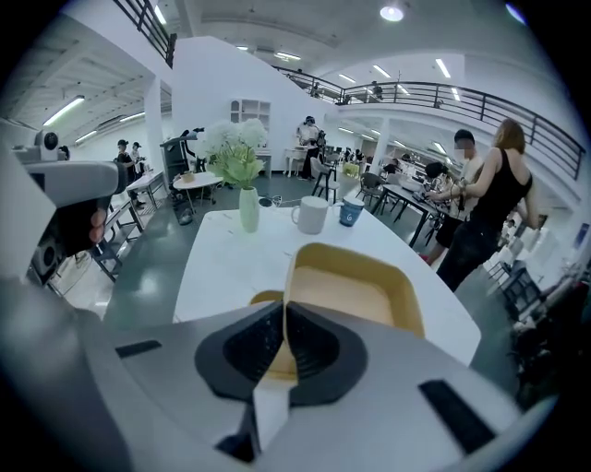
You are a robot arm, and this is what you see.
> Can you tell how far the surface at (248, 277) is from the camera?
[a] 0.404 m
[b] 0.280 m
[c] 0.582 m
[b]
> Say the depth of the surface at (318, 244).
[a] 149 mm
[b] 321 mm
[a]
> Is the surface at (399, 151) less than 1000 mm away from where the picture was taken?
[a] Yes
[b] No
[b]
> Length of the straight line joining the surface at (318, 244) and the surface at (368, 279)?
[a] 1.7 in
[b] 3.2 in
[b]
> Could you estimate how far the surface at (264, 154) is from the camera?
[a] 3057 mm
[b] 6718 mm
[a]
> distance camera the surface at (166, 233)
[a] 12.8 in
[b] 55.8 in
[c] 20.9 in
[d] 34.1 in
[b]
